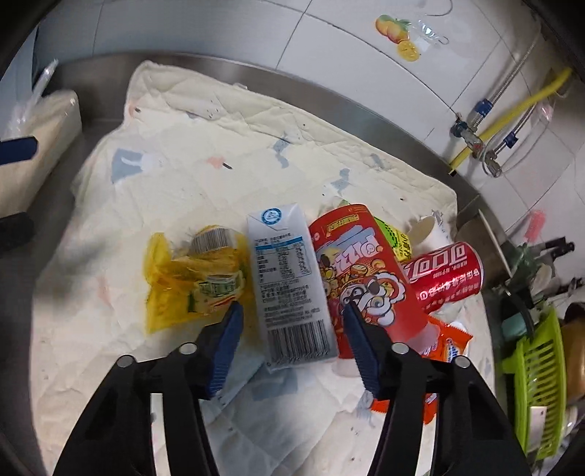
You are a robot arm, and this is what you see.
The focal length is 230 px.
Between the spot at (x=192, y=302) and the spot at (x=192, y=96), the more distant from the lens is the spot at (x=192, y=96).
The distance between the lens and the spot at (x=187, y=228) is 19.2 cm.
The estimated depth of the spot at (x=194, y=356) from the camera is 7.0 cm.
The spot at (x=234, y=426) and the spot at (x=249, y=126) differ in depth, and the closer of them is the spot at (x=234, y=426).
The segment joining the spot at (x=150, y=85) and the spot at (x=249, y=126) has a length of 16.9 cm.
